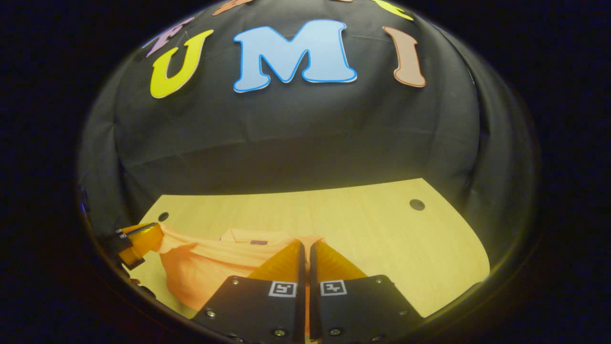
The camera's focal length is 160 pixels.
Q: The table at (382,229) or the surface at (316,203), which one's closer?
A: Looks like the table at (382,229).
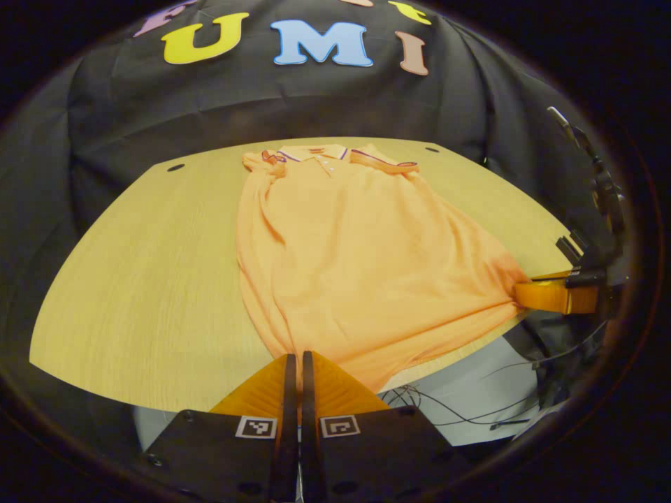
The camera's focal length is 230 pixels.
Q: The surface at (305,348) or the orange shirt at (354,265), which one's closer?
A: Looks like the surface at (305,348).
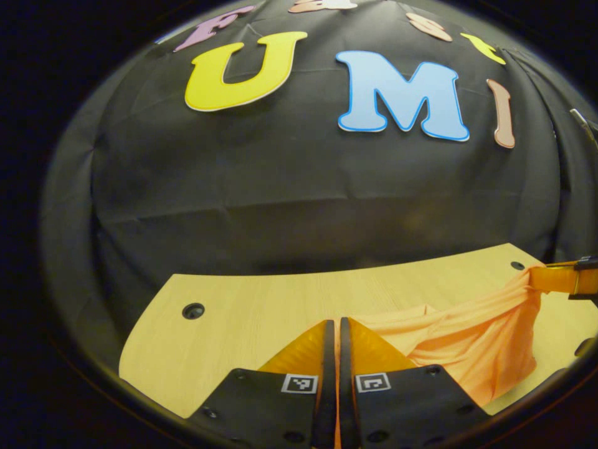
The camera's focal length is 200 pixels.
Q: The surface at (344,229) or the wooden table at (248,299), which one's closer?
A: Looks like the wooden table at (248,299).
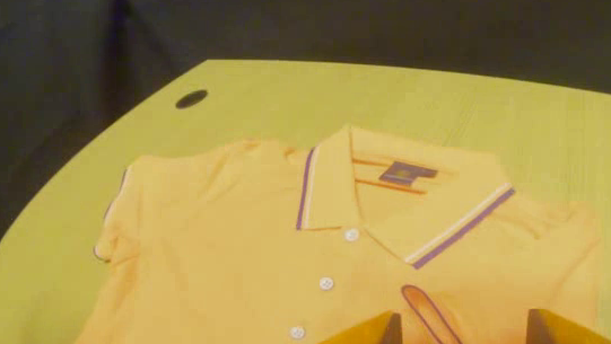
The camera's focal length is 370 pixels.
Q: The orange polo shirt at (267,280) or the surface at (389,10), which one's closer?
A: Looks like the orange polo shirt at (267,280).
